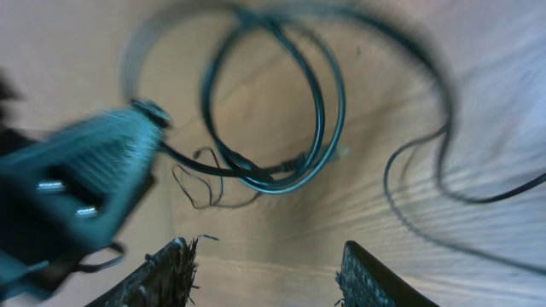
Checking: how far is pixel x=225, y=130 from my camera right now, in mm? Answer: 650 mm
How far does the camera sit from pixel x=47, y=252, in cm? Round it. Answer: 14 cm
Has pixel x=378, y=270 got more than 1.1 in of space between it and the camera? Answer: yes
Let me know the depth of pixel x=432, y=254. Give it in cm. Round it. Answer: 32 cm
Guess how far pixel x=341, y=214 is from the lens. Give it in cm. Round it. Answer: 41 cm
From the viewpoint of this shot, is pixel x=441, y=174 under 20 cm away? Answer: no
